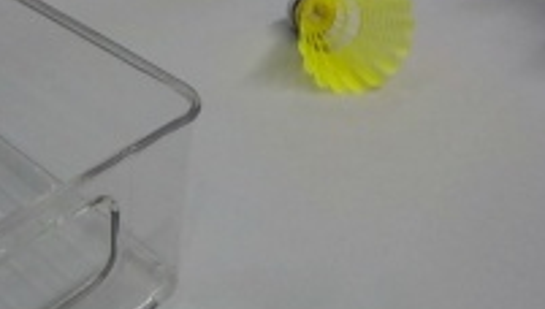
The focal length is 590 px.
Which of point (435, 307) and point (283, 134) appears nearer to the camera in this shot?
point (435, 307)

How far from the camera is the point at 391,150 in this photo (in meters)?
0.292

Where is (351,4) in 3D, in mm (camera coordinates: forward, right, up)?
(327, 42, 82)

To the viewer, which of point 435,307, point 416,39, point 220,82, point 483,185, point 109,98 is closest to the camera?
point 109,98

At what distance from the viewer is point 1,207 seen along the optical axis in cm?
22.0

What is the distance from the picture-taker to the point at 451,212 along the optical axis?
0.264 m

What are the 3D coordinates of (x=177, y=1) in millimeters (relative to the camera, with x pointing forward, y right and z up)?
(377, -62, 99)

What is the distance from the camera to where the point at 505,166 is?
29.7cm

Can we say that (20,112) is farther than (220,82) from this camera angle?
No

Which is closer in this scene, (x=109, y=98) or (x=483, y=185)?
(x=109, y=98)

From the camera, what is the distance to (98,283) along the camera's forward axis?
15.9cm

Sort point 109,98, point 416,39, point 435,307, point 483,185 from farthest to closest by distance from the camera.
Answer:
point 416,39
point 483,185
point 435,307
point 109,98

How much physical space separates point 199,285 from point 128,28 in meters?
0.189

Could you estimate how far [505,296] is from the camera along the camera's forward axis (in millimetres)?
232

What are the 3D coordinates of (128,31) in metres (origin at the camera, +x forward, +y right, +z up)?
(0.339, -0.085, 0.073)

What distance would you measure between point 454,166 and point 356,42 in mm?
89

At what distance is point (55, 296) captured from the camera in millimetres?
152

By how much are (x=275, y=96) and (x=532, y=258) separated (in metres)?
0.141

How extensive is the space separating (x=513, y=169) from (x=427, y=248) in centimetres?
8.1

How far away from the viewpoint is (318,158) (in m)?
0.277

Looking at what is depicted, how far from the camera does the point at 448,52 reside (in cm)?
38.0

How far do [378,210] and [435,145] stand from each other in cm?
6.2

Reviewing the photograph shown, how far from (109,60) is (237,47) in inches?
6.76
